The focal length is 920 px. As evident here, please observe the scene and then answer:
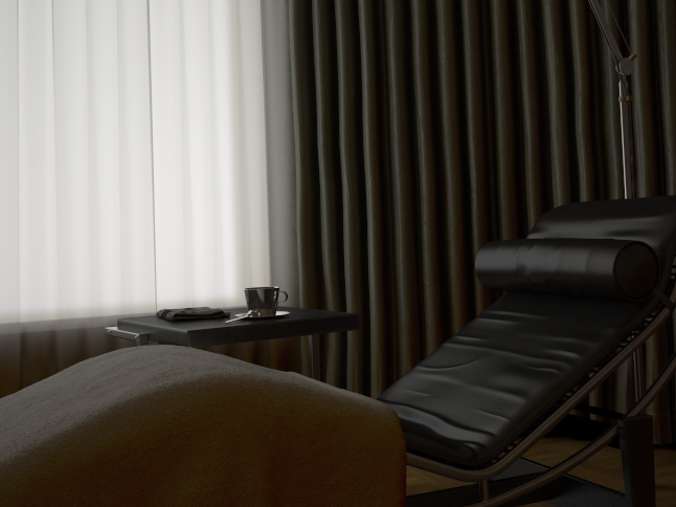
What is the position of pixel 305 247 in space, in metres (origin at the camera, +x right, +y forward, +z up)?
(-0.12, 3.48, 0.02)

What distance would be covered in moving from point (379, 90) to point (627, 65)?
1.04m

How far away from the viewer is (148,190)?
10.9 ft

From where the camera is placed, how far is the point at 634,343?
192cm

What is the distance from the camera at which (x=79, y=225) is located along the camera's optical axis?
328 cm

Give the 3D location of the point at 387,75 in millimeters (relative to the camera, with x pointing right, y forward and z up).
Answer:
(182, 3343, 649)

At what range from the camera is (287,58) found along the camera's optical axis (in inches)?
140

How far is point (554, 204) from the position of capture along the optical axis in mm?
3193

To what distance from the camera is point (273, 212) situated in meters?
3.52

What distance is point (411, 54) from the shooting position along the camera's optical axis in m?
3.36

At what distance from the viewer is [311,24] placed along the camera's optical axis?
3.49m

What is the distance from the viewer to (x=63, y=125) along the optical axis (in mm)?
3225

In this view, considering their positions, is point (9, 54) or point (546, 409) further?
point (9, 54)

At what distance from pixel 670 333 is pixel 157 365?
1.92 meters

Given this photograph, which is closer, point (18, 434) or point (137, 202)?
point (18, 434)

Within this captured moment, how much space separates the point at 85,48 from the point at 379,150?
1.10 meters

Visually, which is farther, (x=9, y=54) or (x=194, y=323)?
(x=9, y=54)

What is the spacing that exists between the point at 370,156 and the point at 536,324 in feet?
4.30

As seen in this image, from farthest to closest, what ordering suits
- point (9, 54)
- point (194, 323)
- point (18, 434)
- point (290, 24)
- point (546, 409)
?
point (290, 24) → point (9, 54) → point (194, 323) → point (546, 409) → point (18, 434)

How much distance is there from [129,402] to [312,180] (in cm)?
203

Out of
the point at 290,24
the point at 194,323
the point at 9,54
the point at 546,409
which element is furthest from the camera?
the point at 290,24

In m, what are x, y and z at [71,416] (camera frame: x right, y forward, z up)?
(-0.43, 1.55, -0.26)

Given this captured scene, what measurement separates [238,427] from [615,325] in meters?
0.85
